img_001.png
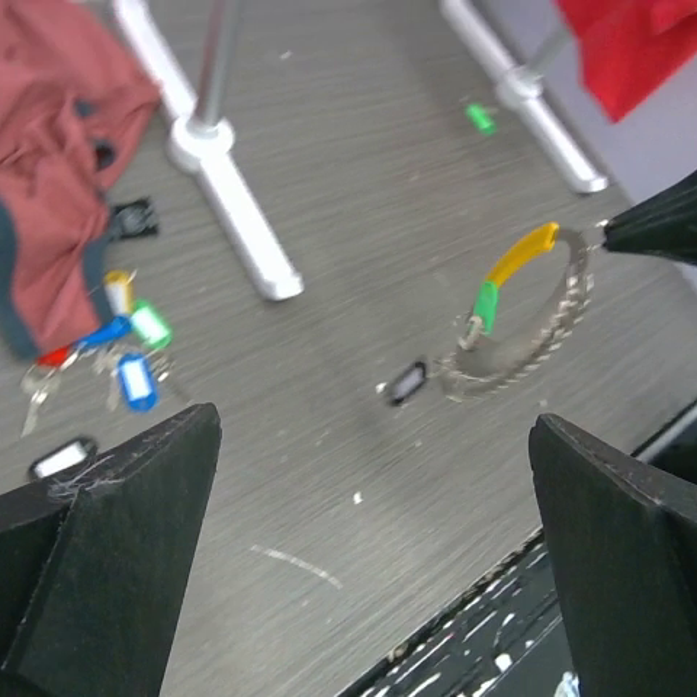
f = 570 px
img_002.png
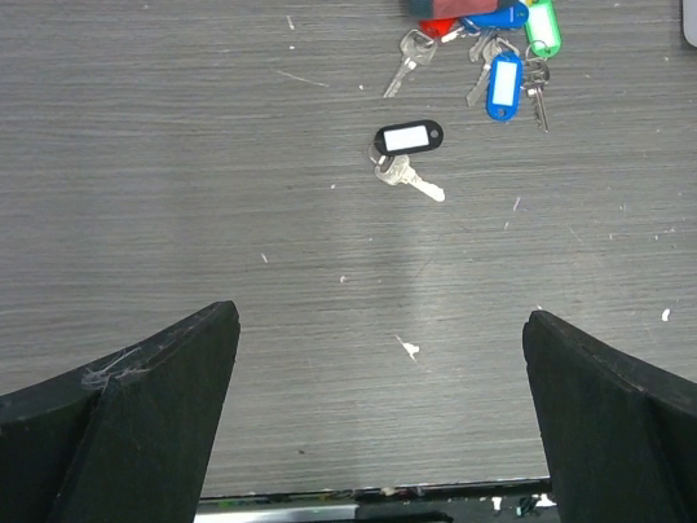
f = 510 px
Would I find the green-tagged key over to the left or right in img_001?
left
